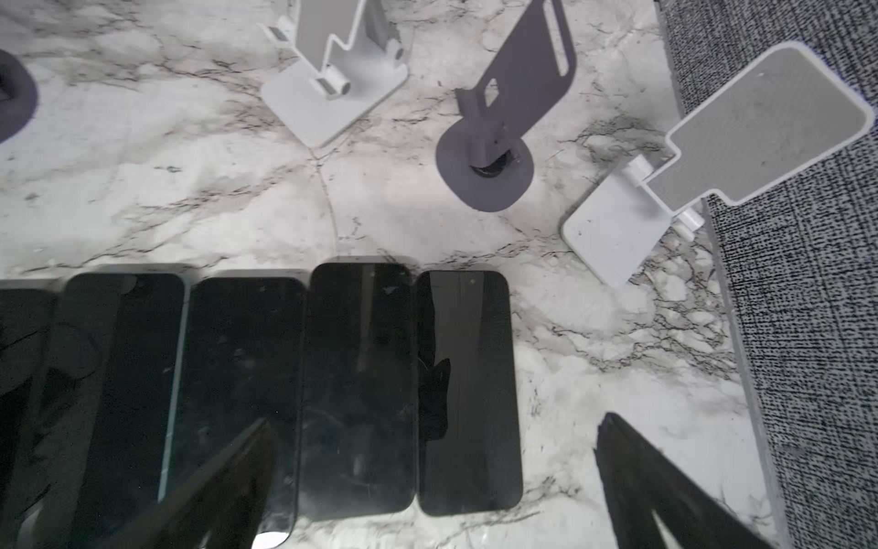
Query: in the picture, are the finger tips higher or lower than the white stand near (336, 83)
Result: lower
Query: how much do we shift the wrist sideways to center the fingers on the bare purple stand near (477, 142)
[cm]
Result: 3.8 to the right
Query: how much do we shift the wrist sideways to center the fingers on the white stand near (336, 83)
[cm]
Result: 5.7 to the left
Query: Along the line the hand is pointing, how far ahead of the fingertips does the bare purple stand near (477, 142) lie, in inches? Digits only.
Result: 6.4
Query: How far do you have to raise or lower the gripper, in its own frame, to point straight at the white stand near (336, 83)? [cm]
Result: 9.6 up
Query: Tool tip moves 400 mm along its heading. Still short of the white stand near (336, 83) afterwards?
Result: no
